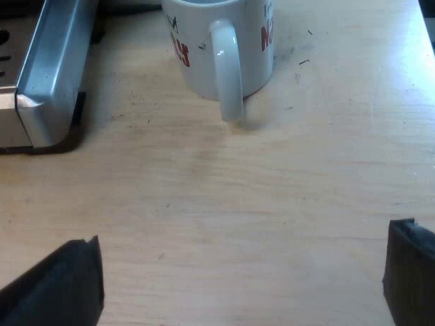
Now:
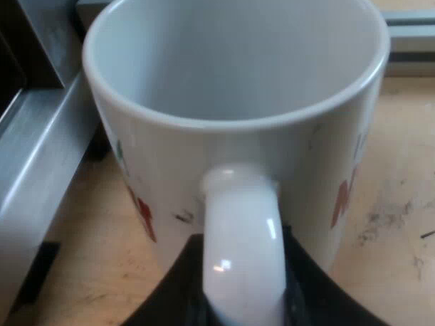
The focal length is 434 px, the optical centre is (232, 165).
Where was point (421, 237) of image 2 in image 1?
[299, 64]
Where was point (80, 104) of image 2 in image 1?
[84, 2]
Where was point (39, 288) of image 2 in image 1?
[80, 116]
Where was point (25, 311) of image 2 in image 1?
[76, 128]
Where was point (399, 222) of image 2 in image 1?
[287, 58]
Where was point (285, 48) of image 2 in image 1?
out of view
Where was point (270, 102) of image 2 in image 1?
out of view
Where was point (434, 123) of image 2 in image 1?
[308, 2]
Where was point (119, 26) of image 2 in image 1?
out of view
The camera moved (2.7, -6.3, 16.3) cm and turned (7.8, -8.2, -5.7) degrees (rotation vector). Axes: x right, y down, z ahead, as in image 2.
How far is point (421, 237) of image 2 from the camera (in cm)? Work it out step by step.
In image 1: (299, 64)
Lens distortion: small
Corrected for the turn = (299, 64) rotated by (-7.8, 8.2, 5.7) degrees = (369, 133)
Parallax in y = 133 - 237 = -104 px
Pixels from centre = 133 - 165 = -32 px
Depth = (focal length * move down - pixels from centre * move ahead) / parallax = (434 * (-6.3) - (-32) * 16.3) / (-104) = (-2734.2 - (-521.6)) / (-104) = -2212.6 / (-104) = 21.3 cm
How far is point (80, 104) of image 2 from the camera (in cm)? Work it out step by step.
In image 1: (84, 2)
Lens distortion: small
Corrected for the turn = (84, 2) rotated by (-7.8, 8.2, 5.7) degrees = (168, 61)
Parallax in x = 168 - 80 = 88 px
Pixels from centre = 168 - 232 = -64 px
Depth = (focal length * move right - pixels from centre * move ahead) / parallax = (434 * 2.7 - (-64) * 16.3) / 88 = (1171.8 - (-1043.2)) / 88 = 2215 / 88 = 25.2 cm
